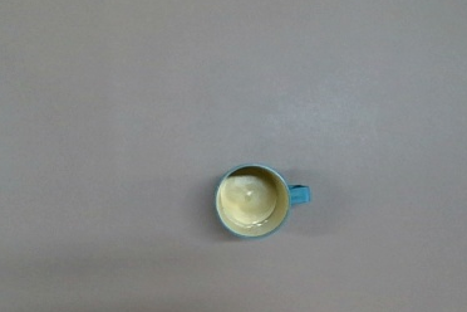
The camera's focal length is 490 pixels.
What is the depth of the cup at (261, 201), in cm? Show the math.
Physical span ≈ 9.4 cm
Edges: (232, 169), (282, 224)
Span in the image = √((282 - 232)² + (224 - 169)²) = 74 px
Depth = focal length · physical span / span in the image = 490 · 9.4 / 74 = 62.2 cm
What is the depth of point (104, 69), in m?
0.60
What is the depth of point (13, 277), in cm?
61.6
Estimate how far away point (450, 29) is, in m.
0.61
